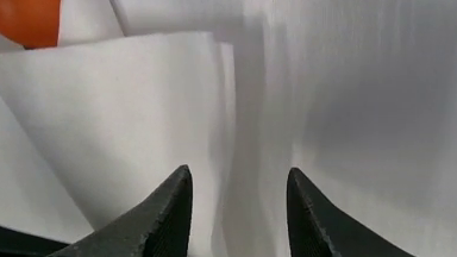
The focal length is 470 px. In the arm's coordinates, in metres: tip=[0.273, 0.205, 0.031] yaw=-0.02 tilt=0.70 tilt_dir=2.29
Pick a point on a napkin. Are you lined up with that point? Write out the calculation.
Napkin: pixel (117, 108)
Where the gripper would land if lowered vertically: (263, 156)
Gap right in the image ~ -0.059 m
Gap up in the image ~ 0.009 m
Image right, in the arm's axes = (cos(yaw), sin(yaw)) = (cos(-0.02), sin(-0.02)) = (1.000, -0.020)
Image up, in the arm's axes = (-sin(yaw), cos(yaw)) = (0.020, 1.000)
Move = gap right * image right + gap up * image up = -0.059 * (1.000, -0.020) + 0.009 * (0.020, 1.000) = (-0.059, 0.010) m
Goal = tip + move = (0.273, 0.205) + (-0.059, 0.010) = (0.214, 0.215) m
Length of the move = sqrt((-0.059)**2 + 0.010**2) = 0.060 m
Lined up (within 0.02 m)? 0.060 >= 0.02, so no
